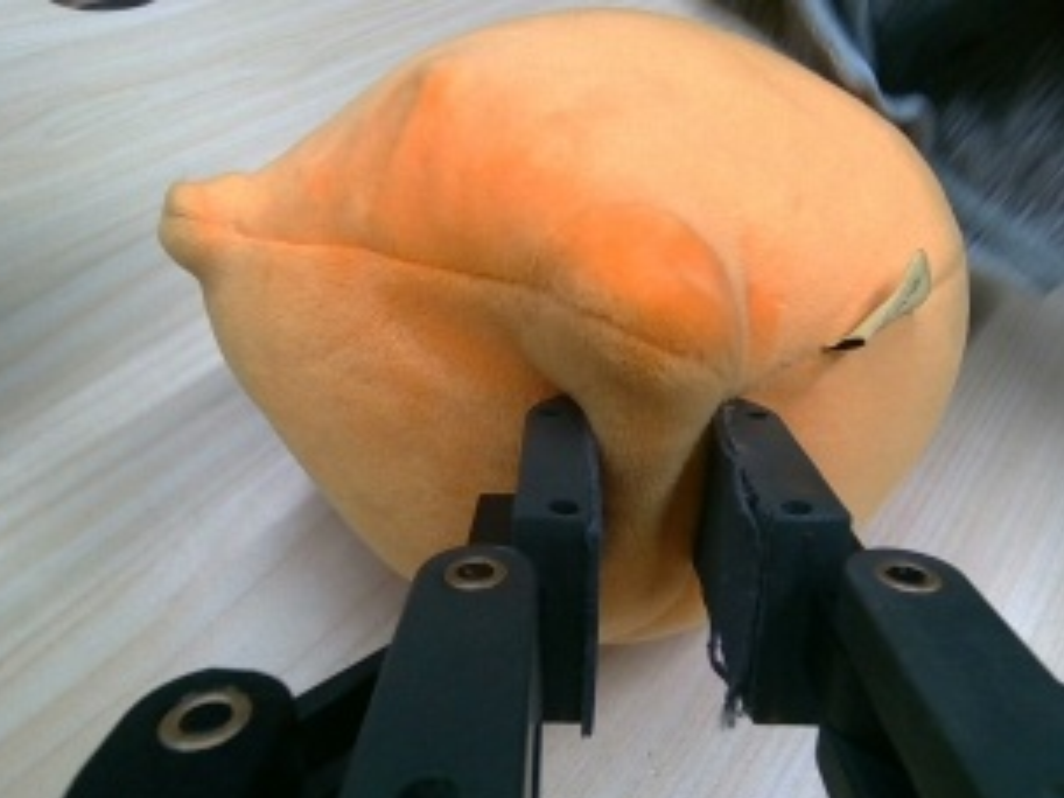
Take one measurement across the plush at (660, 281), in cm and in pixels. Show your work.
Actual span ≈ 12.1 cm
Edge pixels: (312, 472), (907, 146)
Span in the image = √((907 - 312)² + (472 - 146)²) = 678 px
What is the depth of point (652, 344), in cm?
9.2
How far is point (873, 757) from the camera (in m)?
0.069
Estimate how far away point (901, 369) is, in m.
0.133
